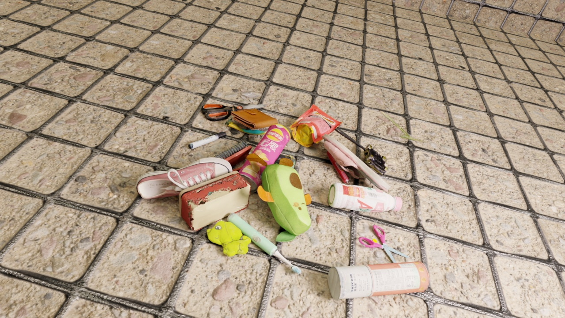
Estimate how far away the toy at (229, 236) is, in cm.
94.1
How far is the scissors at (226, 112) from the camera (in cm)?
138.0
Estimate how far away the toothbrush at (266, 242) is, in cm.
94.8
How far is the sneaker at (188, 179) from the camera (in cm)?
100.3
